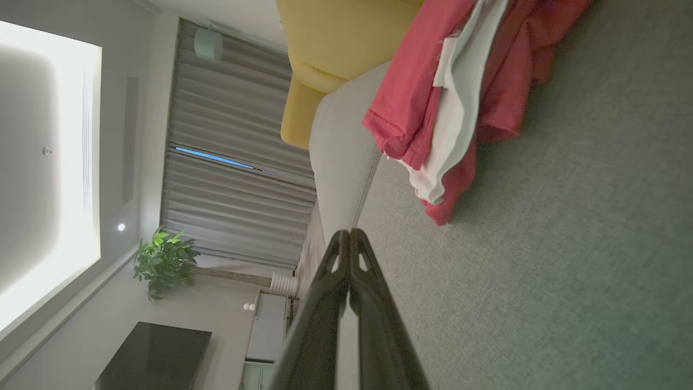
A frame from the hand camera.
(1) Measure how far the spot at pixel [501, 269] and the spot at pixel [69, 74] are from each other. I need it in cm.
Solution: Roughly 327.8 centimetres in a straight line.
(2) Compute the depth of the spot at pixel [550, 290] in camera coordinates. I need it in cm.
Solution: The spot at pixel [550, 290] sits about 12.2 centimetres away.
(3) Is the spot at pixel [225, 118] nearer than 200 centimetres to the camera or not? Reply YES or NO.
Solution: NO
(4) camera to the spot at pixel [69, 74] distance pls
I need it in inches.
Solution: That's 81.1 inches.
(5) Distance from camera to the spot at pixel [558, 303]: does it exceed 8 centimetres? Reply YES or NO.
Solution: YES
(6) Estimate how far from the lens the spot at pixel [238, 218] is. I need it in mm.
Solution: I'd estimate 3848 millimetres.
